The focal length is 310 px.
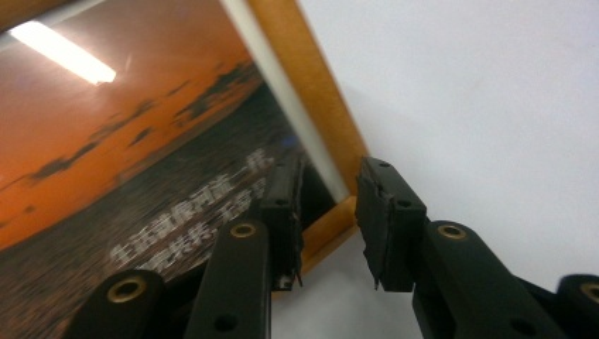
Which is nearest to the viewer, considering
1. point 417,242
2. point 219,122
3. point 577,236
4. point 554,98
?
point 417,242

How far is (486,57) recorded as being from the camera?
0.192m

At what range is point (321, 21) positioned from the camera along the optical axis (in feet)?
0.685

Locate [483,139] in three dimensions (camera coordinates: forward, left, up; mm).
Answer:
(165, -100, 16)

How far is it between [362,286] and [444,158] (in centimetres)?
7.9

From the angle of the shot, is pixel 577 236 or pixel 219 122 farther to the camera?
pixel 577 236

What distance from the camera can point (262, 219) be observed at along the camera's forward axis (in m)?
0.076

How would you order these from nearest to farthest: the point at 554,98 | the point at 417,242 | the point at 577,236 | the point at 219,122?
the point at 417,242 < the point at 219,122 < the point at 577,236 < the point at 554,98

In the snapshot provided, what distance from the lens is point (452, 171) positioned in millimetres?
156

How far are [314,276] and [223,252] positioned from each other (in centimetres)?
7.9

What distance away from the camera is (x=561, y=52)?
193 mm

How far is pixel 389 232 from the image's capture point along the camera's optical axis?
0.075m

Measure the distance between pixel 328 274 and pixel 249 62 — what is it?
0.096 m

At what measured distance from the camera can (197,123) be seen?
0.117m

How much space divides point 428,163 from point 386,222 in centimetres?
9.6

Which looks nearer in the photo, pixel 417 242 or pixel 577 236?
pixel 417 242

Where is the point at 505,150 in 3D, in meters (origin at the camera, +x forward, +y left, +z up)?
(0.161, -0.109, 0.010)

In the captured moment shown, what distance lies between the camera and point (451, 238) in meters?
0.066

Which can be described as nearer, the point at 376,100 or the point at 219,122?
the point at 219,122

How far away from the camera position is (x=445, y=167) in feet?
0.516

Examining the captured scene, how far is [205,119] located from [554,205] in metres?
0.166

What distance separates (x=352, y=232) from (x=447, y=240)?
60mm

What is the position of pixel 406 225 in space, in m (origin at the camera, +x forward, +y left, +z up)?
(0.073, -0.026, -0.013)
